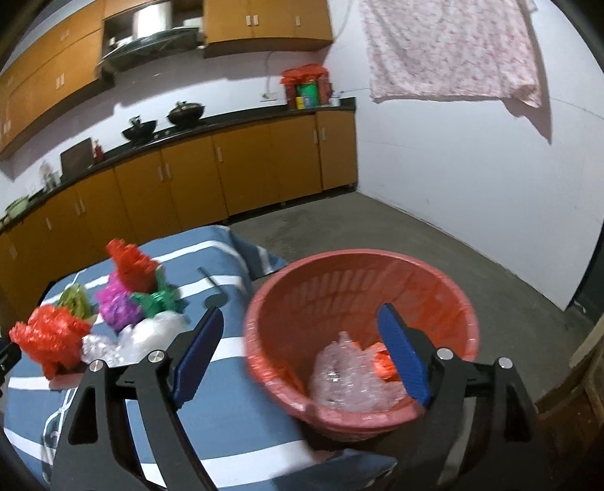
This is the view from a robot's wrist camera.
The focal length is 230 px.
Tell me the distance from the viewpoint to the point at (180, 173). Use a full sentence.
The range from the camera to the point at (180, 173) is 1394 millimetres.
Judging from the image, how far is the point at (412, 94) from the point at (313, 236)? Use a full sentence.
The actual distance between the point at (412, 94) and the point at (313, 236) is close to 1131 millimetres.
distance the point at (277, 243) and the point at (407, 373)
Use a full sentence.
The 3D distance between the point at (277, 243) and the point at (407, 373) comes to 1371 millimetres.
